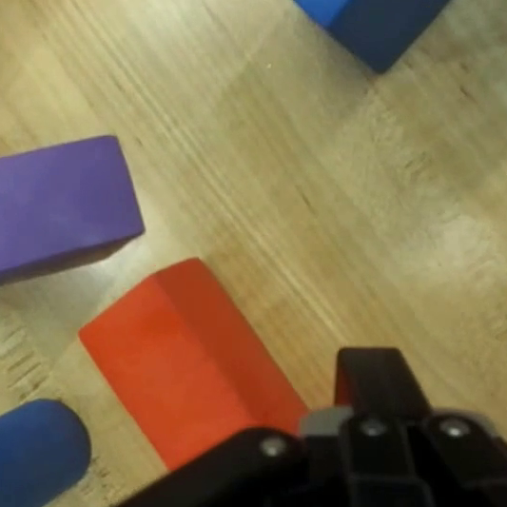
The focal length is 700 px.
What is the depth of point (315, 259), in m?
0.233
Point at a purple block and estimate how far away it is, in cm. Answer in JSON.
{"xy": [21, 216], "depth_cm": 23.2}
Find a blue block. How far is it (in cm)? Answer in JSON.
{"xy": [376, 11], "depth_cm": 15.9}
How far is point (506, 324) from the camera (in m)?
0.219
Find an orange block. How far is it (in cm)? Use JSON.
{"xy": [198, 382], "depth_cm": 21.9}
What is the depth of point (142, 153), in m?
0.247
